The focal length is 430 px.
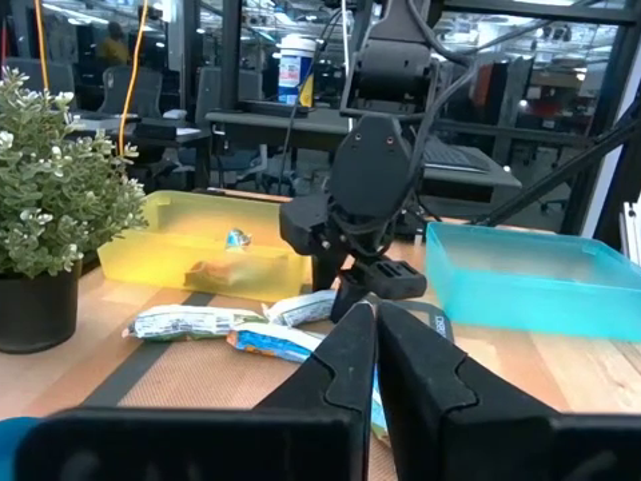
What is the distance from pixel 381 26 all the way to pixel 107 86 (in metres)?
2.879

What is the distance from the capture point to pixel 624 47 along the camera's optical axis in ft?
10.329

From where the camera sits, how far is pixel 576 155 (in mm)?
695

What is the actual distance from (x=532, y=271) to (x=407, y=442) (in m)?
0.613

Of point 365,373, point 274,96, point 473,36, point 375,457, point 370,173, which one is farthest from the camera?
point 473,36

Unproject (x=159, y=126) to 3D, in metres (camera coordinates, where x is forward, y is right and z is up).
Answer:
(1.860, -0.692, 0.491)

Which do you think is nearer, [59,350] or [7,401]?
[7,401]

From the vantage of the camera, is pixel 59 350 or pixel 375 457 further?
pixel 59 350

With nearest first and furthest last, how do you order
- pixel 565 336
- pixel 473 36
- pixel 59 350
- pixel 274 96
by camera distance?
pixel 59 350 → pixel 565 336 → pixel 274 96 → pixel 473 36

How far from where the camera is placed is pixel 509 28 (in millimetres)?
3027

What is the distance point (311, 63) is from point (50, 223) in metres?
1.023

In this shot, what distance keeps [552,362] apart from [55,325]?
1.531ft

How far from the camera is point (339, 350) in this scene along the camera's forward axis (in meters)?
0.075

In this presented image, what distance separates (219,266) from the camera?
48.0 cm

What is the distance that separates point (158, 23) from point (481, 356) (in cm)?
340.6

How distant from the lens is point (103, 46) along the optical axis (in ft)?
9.877

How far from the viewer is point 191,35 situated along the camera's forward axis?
315.8 centimetres

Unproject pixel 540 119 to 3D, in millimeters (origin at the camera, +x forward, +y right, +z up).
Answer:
(3203, 1638, 902)

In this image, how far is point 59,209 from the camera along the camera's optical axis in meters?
0.308

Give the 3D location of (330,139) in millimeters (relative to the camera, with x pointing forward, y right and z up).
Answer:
(1024, 23, 238)

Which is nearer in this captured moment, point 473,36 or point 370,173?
point 370,173

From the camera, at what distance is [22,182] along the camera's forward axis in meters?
0.289

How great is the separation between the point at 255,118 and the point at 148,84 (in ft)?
7.634
